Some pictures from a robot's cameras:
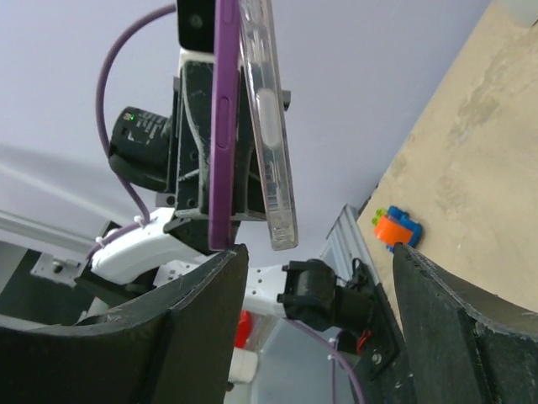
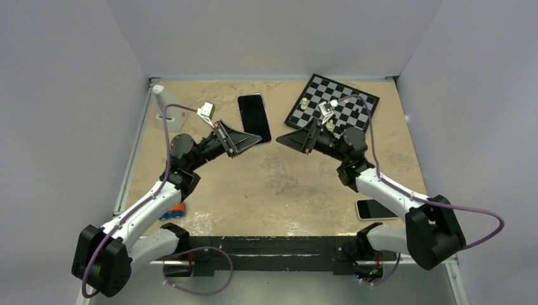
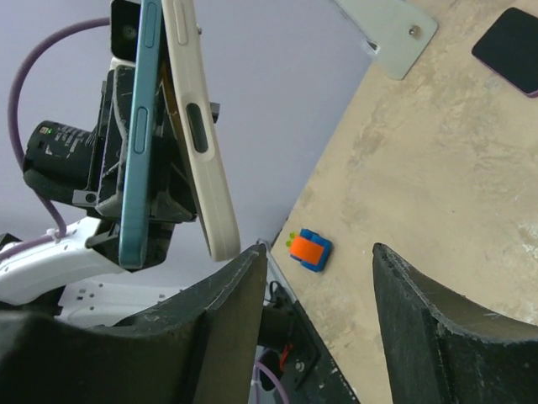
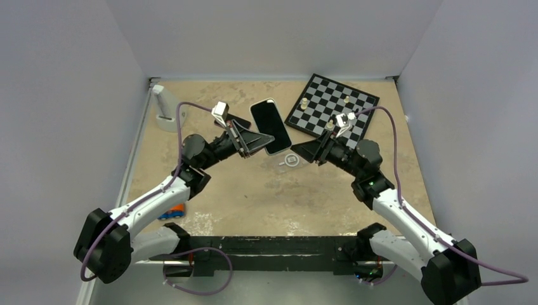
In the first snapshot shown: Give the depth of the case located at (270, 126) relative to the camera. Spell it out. Thirteen centimetres.
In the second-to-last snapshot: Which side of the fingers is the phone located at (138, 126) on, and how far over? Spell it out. Seven centimetres left.
